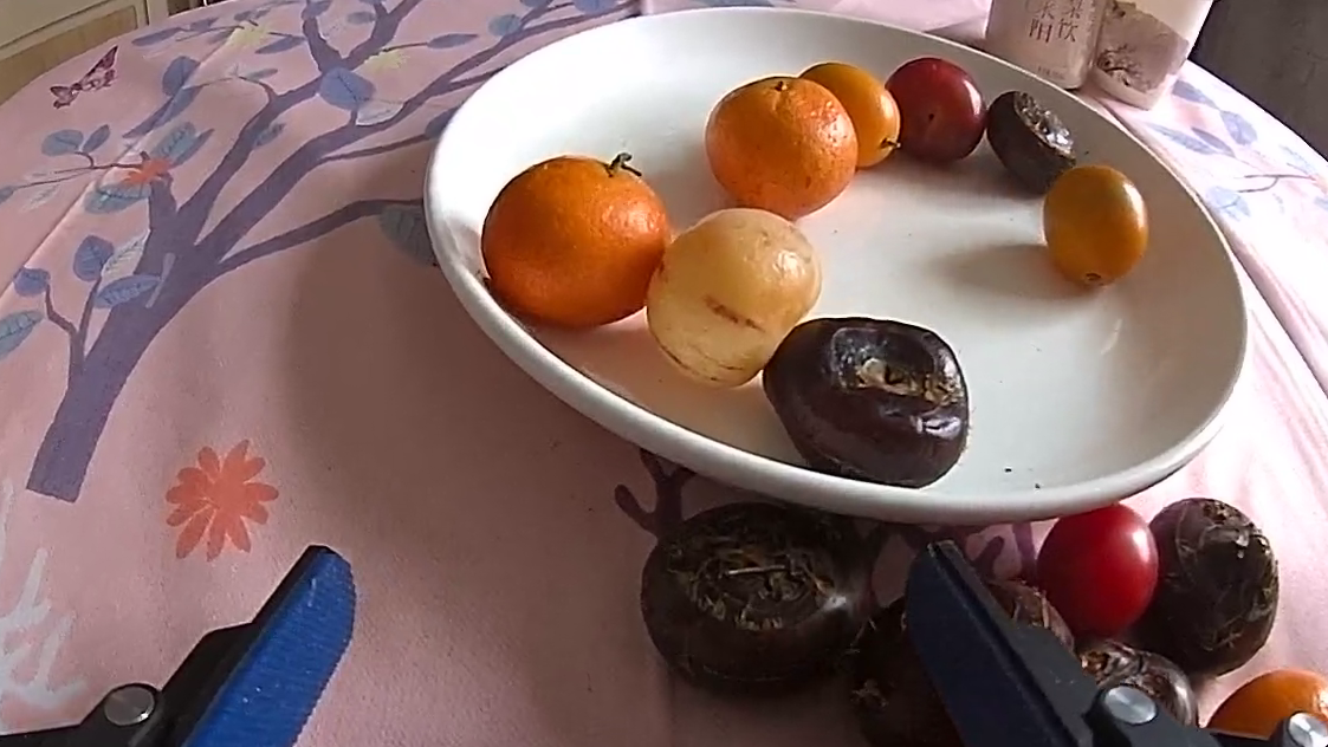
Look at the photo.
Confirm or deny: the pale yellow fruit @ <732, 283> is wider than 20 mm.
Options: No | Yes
Yes

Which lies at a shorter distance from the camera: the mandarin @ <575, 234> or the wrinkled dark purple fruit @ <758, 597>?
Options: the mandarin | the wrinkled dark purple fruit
the wrinkled dark purple fruit

